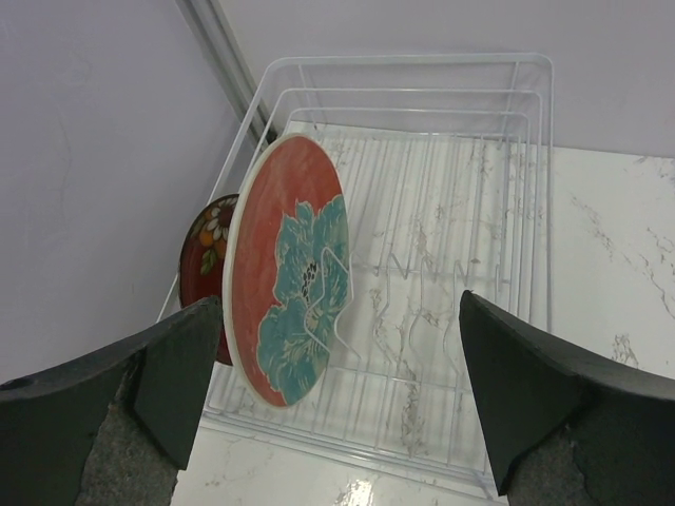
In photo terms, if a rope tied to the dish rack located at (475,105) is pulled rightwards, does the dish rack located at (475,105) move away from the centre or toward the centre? away from the centre
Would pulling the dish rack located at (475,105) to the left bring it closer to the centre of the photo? yes
